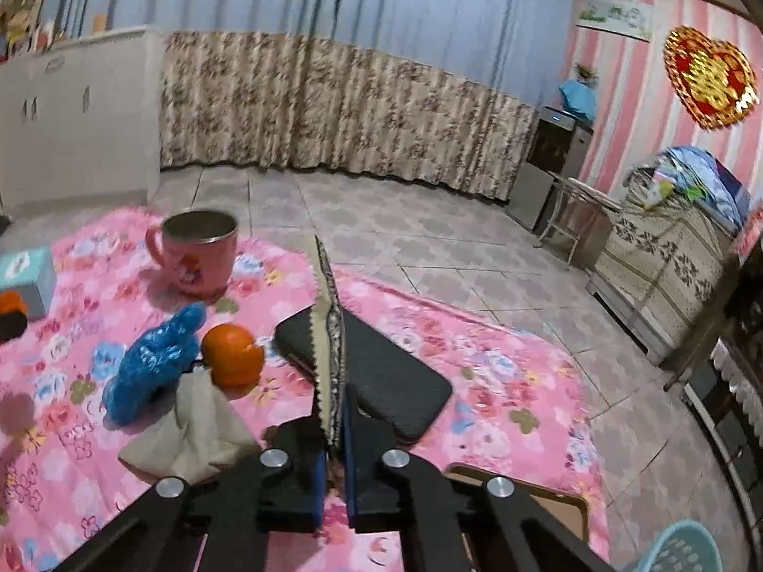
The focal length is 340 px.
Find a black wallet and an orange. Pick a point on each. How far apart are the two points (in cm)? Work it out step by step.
Black wallet: at (399, 391), depth ≈ 26.0 cm
Orange: at (231, 351), depth ≈ 23.5 cm
Gap in the image plane ≈ 13.1 cm
Depth gap = 26.0 - 23.5 = 2.5 cm
Distance = √(gap in the image plane² + depth gap²) = √(13.1² + 2.5²) = 13.3 cm
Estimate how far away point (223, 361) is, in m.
0.234
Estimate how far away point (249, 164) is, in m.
2.180
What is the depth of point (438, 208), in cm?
216.2
